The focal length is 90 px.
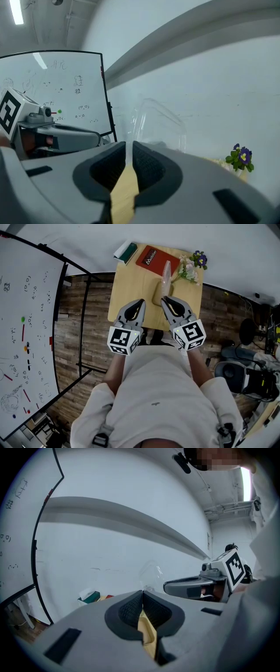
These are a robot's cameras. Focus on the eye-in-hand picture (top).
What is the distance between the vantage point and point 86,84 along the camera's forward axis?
26.47 inches

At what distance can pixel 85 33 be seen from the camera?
119.7 cm

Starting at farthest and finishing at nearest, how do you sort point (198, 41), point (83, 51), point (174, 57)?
point (83, 51) > point (174, 57) > point (198, 41)

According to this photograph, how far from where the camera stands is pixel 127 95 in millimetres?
842

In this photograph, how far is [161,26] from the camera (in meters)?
0.30

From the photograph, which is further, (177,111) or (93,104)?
(93,104)

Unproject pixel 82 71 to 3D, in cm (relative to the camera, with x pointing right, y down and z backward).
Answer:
(-54.1, -37.4, -62.8)

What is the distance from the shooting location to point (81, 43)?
1567 mm

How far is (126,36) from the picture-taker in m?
0.47

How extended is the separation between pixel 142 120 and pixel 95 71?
663 millimetres

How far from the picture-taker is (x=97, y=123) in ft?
2.50

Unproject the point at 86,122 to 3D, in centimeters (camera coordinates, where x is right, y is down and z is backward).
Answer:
(-48.0, 10.4, -68.6)

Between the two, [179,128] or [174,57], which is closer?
[174,57]

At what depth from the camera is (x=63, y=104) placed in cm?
54.3

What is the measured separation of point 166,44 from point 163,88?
290 mm

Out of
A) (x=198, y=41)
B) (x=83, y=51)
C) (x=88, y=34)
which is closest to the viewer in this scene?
(x=198, y=41)

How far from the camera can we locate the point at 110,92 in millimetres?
1100

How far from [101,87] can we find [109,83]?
0.33m

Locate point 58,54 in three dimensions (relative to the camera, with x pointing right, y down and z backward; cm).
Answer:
(-72.7, -49.9, -45.4)

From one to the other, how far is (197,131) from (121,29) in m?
0.89

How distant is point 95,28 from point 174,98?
1.57m

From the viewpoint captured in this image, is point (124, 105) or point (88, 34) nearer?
point (124, 105)

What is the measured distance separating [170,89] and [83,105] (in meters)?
0.72
